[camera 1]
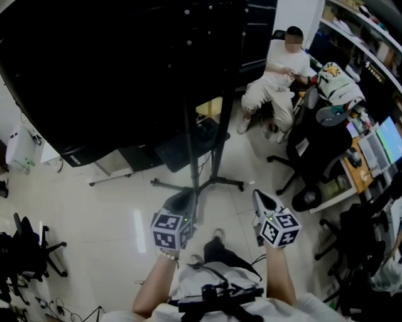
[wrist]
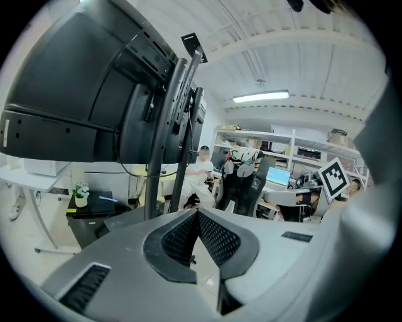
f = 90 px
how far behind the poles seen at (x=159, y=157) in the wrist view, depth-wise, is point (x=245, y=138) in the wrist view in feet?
7.3
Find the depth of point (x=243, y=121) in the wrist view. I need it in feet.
9.5
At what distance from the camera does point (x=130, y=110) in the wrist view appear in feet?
0.9
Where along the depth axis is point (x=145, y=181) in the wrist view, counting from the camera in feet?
4.3
